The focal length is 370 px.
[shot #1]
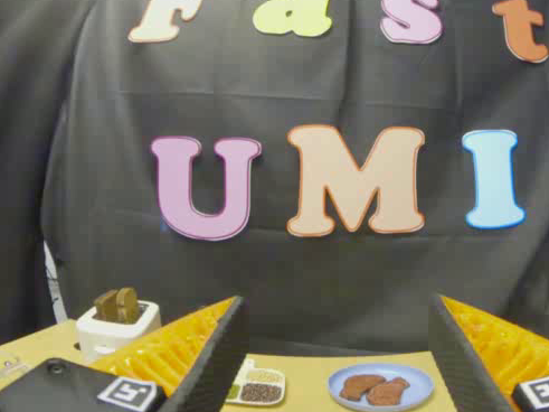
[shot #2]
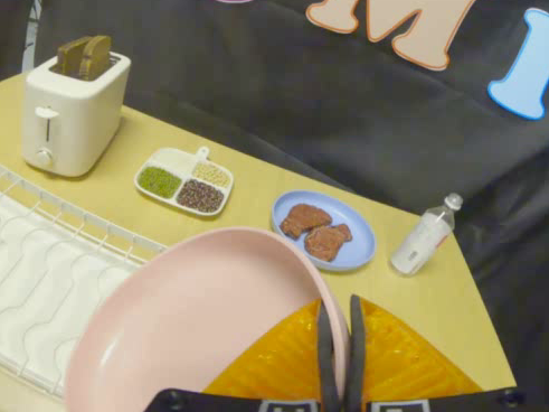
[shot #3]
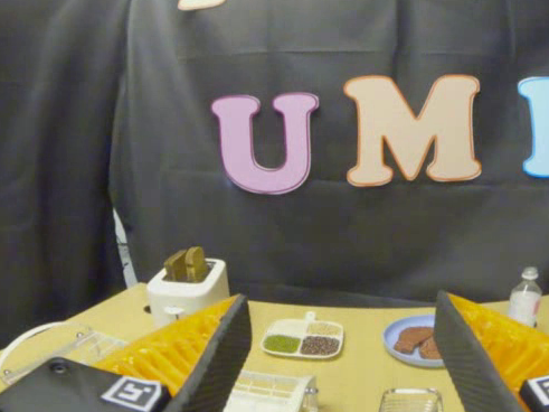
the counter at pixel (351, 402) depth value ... 509mm
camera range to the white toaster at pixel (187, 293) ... 639mm
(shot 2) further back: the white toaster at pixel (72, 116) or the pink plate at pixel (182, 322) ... The white toaster
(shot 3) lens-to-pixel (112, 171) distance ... 1156mm
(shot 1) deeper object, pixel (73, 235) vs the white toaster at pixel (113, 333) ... Pixel (73, 235)
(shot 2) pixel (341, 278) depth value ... 590mm
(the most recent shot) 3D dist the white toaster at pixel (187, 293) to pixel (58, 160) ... 676mm
